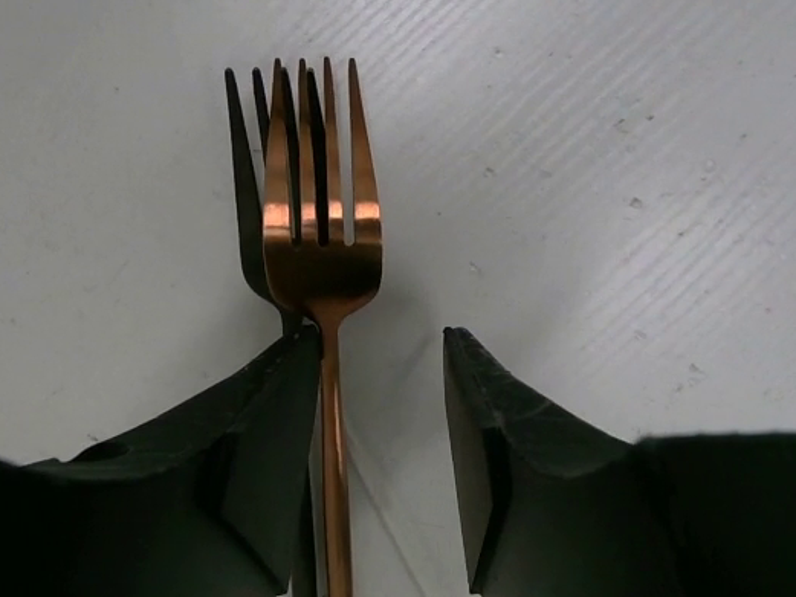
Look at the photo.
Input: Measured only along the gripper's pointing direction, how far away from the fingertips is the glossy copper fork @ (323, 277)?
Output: roughly 0.007 m
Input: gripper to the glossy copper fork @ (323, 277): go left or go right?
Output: left
